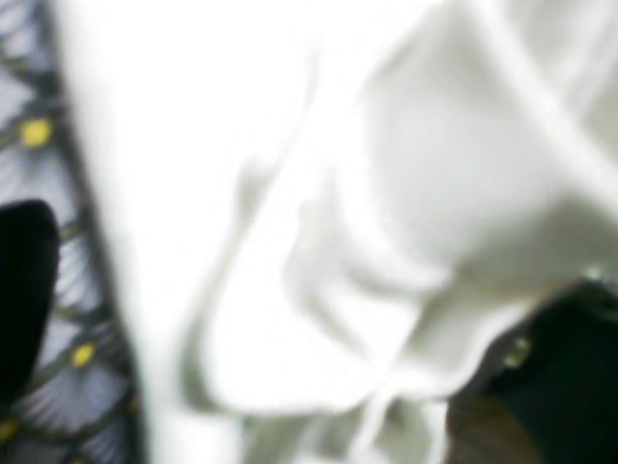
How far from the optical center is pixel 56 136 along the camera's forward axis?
104 mm

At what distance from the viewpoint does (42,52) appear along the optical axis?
0.095 metres

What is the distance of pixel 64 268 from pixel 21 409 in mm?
41

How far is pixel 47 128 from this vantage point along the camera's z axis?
10.2 cm

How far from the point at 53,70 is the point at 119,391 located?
91mm

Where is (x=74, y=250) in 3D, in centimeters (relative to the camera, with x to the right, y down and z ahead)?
(-6.1, 0.5, 11.3)

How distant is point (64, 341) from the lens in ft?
0.380

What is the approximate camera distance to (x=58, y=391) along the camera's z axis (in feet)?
0.388

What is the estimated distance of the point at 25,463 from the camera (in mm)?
115

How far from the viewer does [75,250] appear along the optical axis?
11.3 centimetres

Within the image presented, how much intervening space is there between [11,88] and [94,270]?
4.9cm

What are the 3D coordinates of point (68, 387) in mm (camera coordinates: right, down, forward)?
(-68, 44, 120)

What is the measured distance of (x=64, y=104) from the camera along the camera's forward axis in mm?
103

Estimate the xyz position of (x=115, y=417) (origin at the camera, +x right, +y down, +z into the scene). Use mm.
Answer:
(-60, 58, 132)

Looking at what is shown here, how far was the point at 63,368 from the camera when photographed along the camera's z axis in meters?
0.118
